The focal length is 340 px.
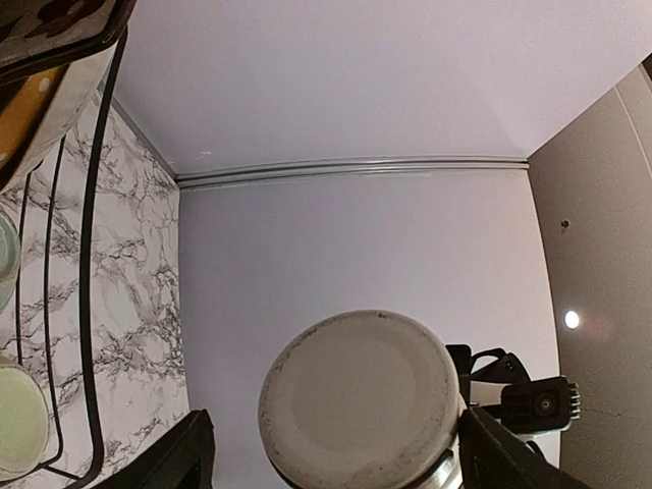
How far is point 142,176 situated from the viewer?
542 millimetres

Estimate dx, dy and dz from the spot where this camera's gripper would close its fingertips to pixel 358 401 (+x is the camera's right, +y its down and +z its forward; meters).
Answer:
(0.007, -0.009, 0.001)

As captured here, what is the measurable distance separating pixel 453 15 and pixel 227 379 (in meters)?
0.80

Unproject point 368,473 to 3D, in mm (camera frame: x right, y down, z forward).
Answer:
(10, 59, 79)

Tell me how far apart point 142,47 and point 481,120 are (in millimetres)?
665

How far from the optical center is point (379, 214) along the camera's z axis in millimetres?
819

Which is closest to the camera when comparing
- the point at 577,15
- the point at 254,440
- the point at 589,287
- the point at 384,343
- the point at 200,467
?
the point at 200,467

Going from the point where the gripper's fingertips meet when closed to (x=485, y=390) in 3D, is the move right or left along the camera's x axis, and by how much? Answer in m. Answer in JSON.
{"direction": "right", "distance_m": 0.111}

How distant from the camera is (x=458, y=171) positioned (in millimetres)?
863

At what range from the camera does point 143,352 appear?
488 mm

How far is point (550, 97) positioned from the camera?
0.57 meters

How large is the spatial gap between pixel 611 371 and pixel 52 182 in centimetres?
237.1

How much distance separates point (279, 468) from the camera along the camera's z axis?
0.09 meters

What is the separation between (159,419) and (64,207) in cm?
38.5

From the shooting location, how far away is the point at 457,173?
0.86m

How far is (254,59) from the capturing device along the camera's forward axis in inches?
17.59

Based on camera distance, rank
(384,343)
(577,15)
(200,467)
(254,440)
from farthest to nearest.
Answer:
(254,440) > (577,15) > (384,343) > (200,467)

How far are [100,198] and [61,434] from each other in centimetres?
31.0

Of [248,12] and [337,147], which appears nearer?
[248,12]

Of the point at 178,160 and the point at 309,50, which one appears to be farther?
the point at 178,160

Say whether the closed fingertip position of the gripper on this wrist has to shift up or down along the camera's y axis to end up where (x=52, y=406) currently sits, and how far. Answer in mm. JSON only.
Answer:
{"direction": "down", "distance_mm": 106}

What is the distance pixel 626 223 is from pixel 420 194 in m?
1.45

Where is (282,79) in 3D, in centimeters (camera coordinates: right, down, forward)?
(-8.0, -27.7, 50.5)

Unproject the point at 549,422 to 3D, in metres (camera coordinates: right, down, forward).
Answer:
(0.138, 0.108, 0.170)

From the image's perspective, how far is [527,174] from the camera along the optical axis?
87.9 centimetres

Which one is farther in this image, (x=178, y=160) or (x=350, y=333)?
(x=178, y=160)

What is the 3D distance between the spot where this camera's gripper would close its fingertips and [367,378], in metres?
0.02
